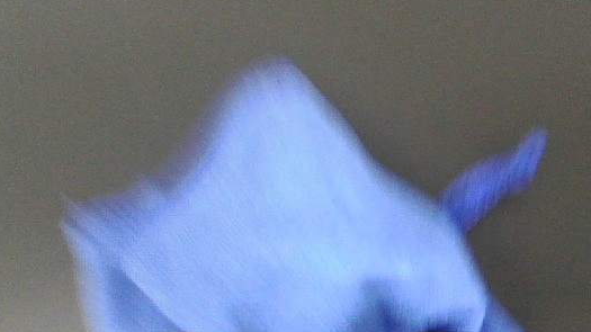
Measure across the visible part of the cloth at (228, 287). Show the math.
Real size: about 16.2 cm
Endpoints: (76, 274), (505, 312)
Size in pixels = sqrt((505 - 76)^2 + (312 - 274)^2) = 431 px
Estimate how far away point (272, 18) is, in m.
0.24
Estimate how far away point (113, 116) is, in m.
0.24
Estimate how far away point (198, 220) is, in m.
0.20
